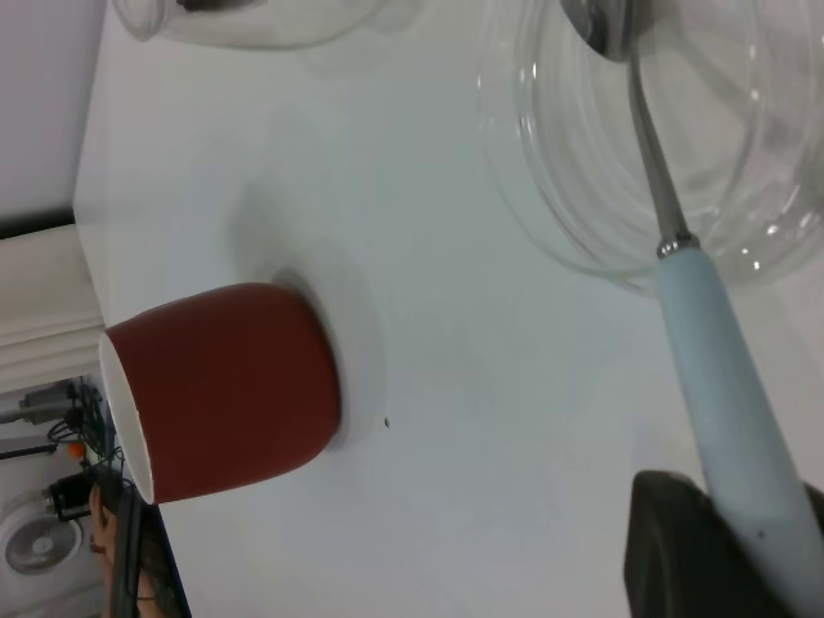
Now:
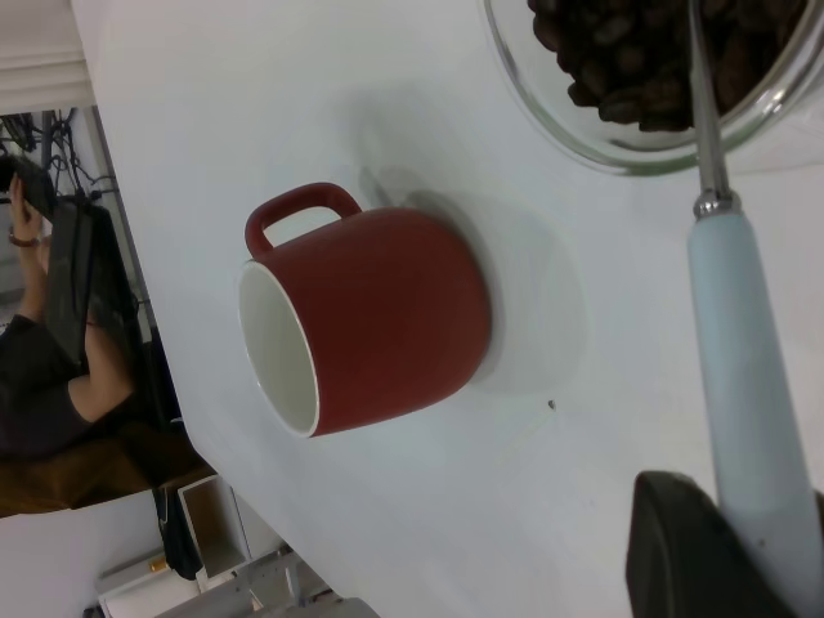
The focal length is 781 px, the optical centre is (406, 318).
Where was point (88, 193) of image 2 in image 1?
hidden
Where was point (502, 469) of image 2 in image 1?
[382, 529]
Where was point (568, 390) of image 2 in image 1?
[391, 398]
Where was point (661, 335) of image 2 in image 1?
[417, 290]
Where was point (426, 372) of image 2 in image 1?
[263, 411]
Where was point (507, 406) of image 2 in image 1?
[366, 450]
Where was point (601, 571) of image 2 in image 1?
[465, 596]
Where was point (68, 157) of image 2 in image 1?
hidden
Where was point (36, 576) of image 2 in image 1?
out of view
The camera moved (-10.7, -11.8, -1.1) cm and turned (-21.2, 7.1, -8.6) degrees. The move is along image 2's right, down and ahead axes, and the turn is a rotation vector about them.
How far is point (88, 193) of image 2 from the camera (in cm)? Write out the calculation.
Match in image 1: hidden, so can't triangulate
Depth ≈ 142.5 cm
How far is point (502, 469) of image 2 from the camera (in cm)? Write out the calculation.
Match in image 1: (382, 529)
Lens distortion: small
Corrected for the turn = (382, 529) rotated by (21.2, -7.1, 8.6) degrees = (276, 223)
Disparity in y = 223 - 469 = -246 px
Pixels from centre = 223 - 318 = -95 px
Depth = (focal length · move down - pixels from centre · move ahead) / disparity = (781 · (-11.8) - (-95) · (-1.1)) / (-246) = (-9215.8 - 104.5) / (-246) = -9320.3 / (-246) = 37.9 cm
